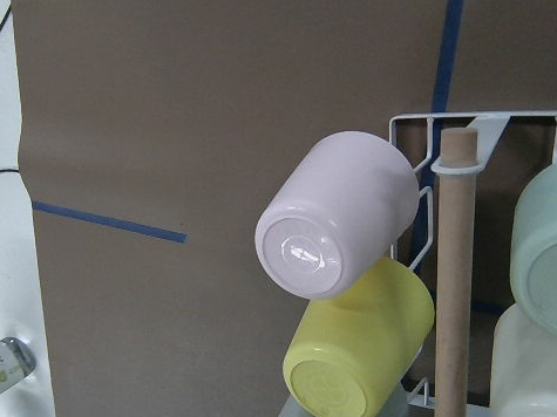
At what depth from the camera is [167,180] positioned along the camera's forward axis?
0.492 meters

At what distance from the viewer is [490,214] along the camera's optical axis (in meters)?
0.386

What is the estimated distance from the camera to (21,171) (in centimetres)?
56.3

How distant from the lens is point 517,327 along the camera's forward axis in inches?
11.48

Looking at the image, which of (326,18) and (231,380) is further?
(231,380)

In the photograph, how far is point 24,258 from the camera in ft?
2.516

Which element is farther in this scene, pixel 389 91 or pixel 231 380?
pixel 231 380

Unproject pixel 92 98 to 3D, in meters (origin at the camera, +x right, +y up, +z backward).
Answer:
(-0.173, 0.101, -0.502)

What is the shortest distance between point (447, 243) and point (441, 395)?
0.238 feet

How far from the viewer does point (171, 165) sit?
1.592 feet

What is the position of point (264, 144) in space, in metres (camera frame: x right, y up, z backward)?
(-0.012, 0.052, -0.442)

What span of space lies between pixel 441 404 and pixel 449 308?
0.161ft

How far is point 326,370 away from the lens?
0.940ft

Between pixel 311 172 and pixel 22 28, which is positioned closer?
pixel 311 172

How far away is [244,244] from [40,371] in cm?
53.1

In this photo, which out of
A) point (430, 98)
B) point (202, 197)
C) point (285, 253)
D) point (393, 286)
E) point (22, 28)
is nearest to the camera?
point (285, 253)

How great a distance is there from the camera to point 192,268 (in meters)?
0.507

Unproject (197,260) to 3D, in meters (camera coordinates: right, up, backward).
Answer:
(-0.075, -0.048, -0.502)

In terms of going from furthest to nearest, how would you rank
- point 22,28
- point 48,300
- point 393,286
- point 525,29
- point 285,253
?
point 48,300
point 22,28
point 525,29
point 393,286
point 285,253

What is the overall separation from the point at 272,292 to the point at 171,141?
16.0 cm

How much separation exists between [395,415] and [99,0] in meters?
0.406

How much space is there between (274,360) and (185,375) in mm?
109

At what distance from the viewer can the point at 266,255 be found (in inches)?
11.19
